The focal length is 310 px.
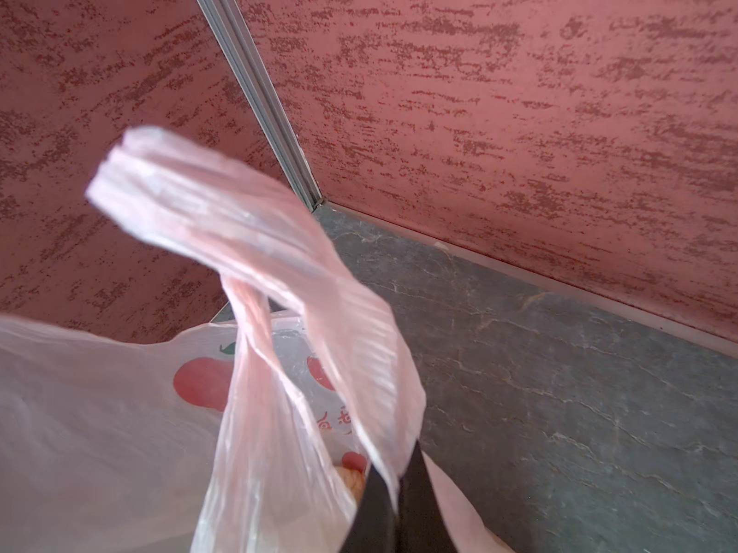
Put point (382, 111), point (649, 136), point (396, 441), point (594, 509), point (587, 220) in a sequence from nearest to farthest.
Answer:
point (396, 441) → point (649, 136) → point (594, 509) → point (587, 220) → point (382, 111)

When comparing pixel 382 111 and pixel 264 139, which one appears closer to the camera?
pixel 382 111

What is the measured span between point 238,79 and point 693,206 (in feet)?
1.927

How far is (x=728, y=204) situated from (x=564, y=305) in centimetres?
18.3

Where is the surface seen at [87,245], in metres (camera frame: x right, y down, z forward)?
(-0.350, -0.037, 0.417)

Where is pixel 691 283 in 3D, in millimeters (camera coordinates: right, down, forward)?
(352, 7, 312)

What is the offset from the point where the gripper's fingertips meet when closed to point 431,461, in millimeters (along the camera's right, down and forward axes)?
(63, 138, 240)

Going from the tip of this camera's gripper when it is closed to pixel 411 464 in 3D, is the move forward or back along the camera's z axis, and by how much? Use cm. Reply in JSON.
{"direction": "back", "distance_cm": 1.9}

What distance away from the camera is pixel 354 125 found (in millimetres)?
450

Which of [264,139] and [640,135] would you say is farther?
[264,139]

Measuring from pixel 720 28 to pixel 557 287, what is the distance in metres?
0.282

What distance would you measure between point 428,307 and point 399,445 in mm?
367

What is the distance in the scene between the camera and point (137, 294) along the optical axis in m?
0.482

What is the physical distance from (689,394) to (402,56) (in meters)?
0.454

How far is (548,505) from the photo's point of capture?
0.291 m

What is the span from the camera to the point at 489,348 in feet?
1.271

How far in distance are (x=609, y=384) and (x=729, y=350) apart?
13.6 cm

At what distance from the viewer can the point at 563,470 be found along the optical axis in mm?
302

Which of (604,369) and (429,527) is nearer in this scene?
(429,527)

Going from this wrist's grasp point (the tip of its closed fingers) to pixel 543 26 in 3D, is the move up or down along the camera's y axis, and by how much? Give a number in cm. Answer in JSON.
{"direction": "up", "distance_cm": 23.7}

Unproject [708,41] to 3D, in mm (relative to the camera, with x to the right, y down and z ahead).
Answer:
(226, -147, 186)

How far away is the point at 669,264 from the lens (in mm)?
312

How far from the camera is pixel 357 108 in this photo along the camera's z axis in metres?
0.425

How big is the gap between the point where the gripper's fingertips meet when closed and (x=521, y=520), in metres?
0.294

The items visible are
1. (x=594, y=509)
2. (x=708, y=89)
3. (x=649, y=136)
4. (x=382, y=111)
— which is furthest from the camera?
(x=382, y=111)

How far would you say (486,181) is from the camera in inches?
14.93

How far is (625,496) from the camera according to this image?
0.279 meters
